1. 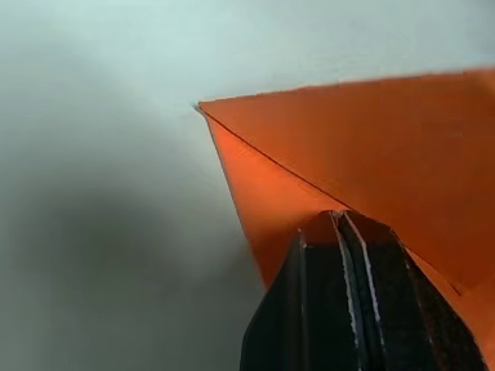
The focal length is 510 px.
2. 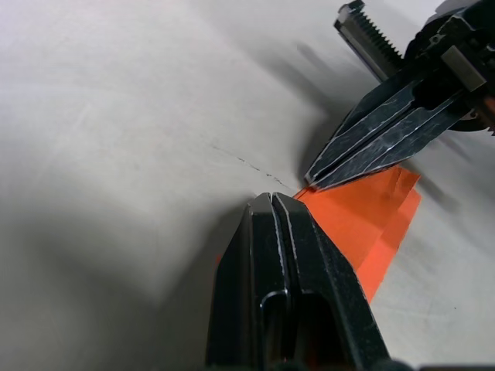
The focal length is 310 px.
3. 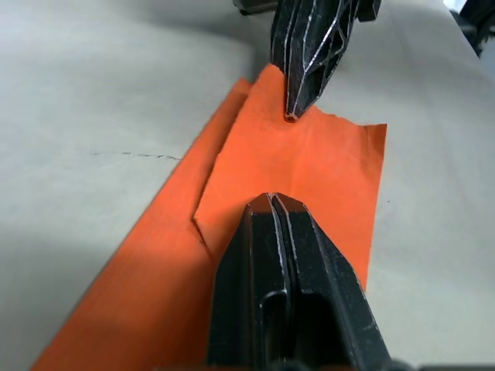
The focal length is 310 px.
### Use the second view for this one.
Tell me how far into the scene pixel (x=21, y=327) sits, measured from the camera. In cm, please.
7 cm

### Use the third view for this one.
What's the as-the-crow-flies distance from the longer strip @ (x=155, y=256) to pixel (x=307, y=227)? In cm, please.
4 cm

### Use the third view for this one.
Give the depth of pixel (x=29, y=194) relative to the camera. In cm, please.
9 cm

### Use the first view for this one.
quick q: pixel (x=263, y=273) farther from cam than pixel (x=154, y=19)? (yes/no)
no

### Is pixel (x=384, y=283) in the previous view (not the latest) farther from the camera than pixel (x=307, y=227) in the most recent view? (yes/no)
yes

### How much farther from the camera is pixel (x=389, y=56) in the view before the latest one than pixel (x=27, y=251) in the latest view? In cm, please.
5 cm

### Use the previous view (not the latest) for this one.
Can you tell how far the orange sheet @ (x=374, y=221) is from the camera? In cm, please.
12 cm

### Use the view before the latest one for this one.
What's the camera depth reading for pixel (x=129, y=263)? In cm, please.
8 cm

